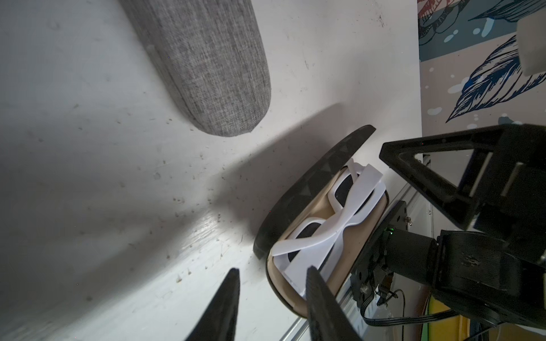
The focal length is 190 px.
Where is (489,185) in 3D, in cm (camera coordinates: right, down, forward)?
(12.7, 1.0, 11.2)

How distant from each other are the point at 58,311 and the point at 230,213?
0.093m

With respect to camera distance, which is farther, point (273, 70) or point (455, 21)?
point (455, 21)

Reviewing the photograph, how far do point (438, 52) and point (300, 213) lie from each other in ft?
1.766

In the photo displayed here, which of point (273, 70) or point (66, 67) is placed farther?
point (273, 70)

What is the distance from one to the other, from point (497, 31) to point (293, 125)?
0.490 meters

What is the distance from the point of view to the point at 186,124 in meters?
0.121

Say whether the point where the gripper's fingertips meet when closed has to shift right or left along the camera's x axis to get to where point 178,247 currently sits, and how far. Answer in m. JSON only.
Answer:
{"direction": "left", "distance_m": 0.059}

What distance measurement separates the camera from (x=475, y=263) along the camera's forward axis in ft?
0.706

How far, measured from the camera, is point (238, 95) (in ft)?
0.340

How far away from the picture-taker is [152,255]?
0.112 metres

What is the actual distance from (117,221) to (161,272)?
0.038 meters

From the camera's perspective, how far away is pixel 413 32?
0.383 metres

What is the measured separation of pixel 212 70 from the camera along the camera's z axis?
9.4cm

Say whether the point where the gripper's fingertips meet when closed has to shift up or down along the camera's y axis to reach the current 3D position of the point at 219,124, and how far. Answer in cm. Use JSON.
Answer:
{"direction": "up", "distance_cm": 7.1}

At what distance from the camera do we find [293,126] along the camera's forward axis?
0.590 ft

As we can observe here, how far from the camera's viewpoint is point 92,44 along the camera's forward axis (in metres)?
0.092

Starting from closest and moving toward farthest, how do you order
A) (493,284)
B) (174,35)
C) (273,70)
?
(174,35)
(273,70)
(493,284)

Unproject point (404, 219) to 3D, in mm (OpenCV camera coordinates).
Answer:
(250, 93, 361)

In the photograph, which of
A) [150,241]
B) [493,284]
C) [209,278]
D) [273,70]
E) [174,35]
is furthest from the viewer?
[493,284]

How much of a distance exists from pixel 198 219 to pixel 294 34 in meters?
0.169

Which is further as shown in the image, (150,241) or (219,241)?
(219,241)

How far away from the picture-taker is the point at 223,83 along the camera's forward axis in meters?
0.098

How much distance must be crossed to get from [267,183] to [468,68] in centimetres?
52.5

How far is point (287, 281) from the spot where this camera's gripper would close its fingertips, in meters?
0.062

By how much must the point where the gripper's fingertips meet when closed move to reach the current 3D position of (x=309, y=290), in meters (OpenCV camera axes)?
(0.017, 0.003, -0.006)

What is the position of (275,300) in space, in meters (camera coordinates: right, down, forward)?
(0.003, 0.116, 0.177)
